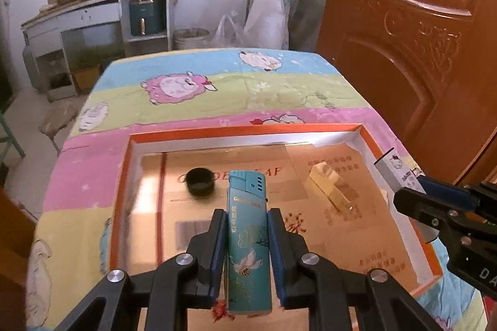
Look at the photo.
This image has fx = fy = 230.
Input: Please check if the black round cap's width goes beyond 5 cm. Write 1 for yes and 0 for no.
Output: 0
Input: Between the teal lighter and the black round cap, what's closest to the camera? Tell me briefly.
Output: The teal lighter is nearer.
